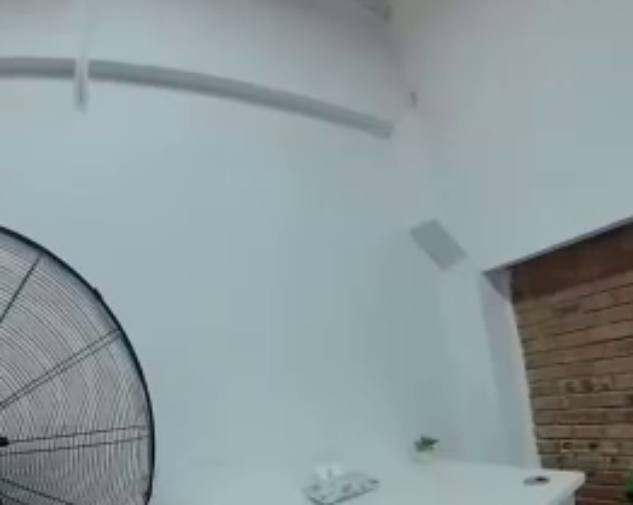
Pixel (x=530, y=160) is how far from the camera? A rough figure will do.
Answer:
Approximately 121 cm.
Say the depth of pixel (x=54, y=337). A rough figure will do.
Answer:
Approximately 54 cm.
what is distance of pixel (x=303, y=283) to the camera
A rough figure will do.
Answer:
Approximately 115 cm.
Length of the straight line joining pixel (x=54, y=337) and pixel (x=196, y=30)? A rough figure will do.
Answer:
Approximately 117 cm.
